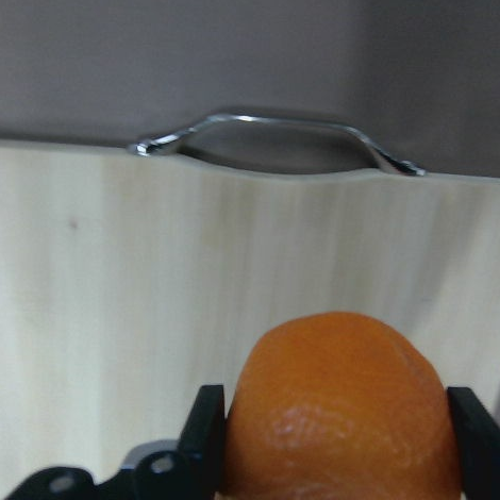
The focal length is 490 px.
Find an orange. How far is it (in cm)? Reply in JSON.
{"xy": [343, 409], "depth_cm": 13.3}
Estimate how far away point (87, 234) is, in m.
0.205
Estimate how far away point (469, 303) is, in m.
0.224
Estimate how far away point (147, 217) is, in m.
0.204
